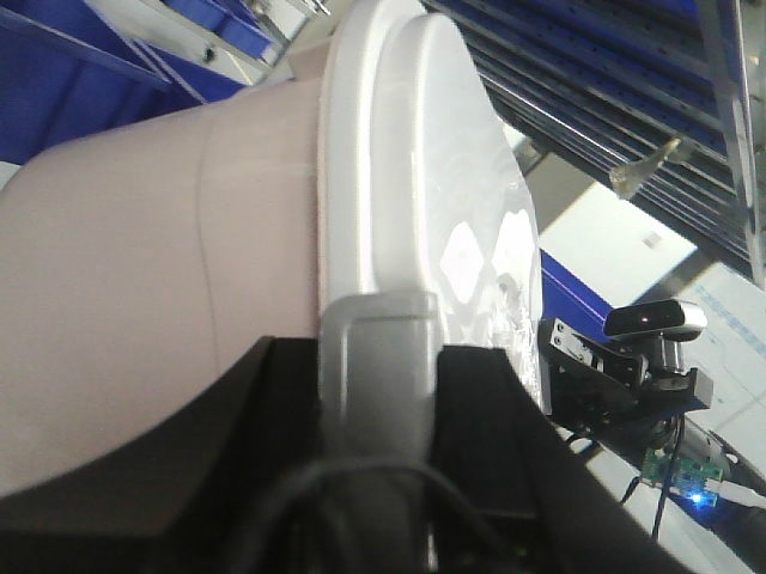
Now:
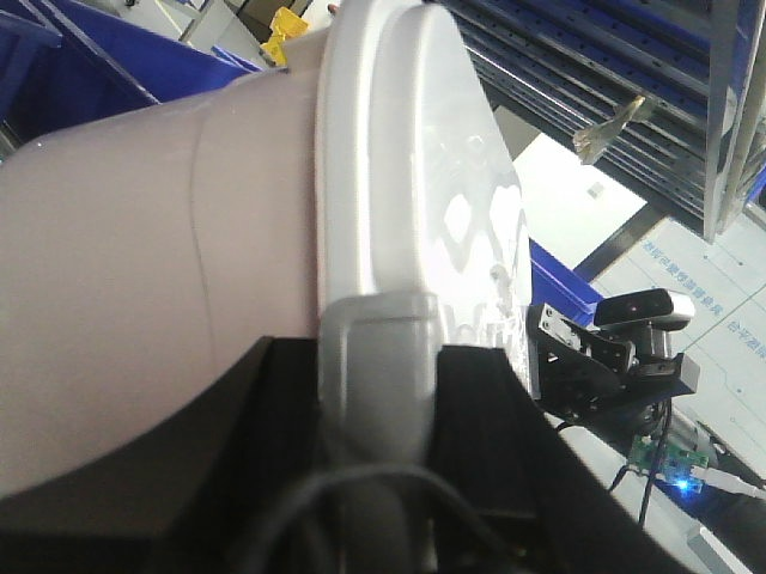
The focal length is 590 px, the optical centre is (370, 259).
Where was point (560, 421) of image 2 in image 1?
[570, 433]
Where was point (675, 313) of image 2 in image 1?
[687, 324]
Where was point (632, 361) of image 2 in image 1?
[644, 375]
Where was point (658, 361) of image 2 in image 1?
[672, 376]
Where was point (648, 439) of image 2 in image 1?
[660, 452]
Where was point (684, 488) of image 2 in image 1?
[698, 501]
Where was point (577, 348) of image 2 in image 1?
[589, 363]
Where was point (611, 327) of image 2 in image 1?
[621, 337]
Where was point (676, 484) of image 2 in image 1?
[690, 498]
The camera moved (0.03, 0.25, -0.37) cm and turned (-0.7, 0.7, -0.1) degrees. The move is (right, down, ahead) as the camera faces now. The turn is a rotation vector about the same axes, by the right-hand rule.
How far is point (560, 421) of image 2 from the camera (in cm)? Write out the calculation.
In image 1: (570, 433)
Lens distortion: small
Corrected for the turn = (570, 433) rotated by (0.7, -0.7, 0.1) degrees = (561, 425)
Disparity in y = 425 - 421 = 4 px, too small to triangulate
Depth: about 41.8 cm
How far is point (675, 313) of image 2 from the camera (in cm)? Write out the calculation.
In image 1: (687, 324)
Lens distortion: small
Corrected for the turn = (687, 324) rotated by (0.7, -0.7, 0.1) degrees = (677, 317)
Disparity in y = 317 - 313 = 4 px, too small to triangulate
Depth: about 40.8 cm
